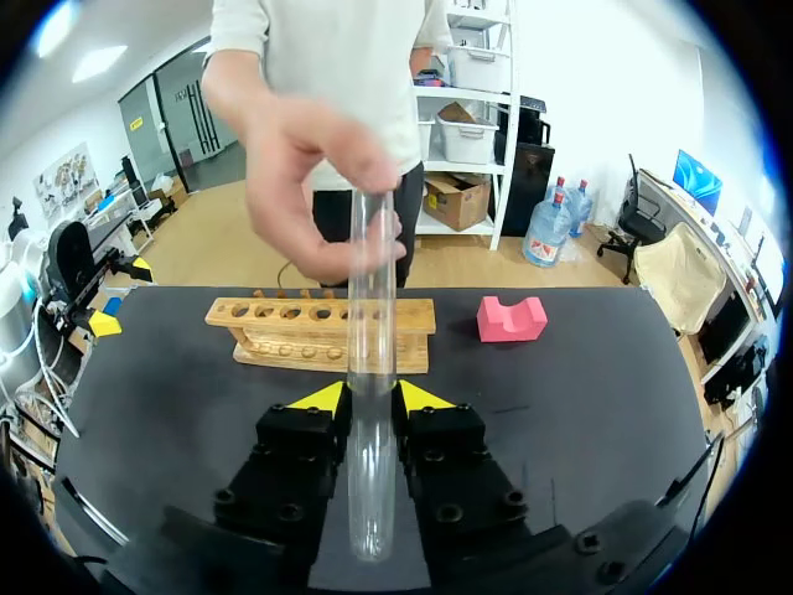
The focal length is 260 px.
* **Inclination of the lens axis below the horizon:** 47°
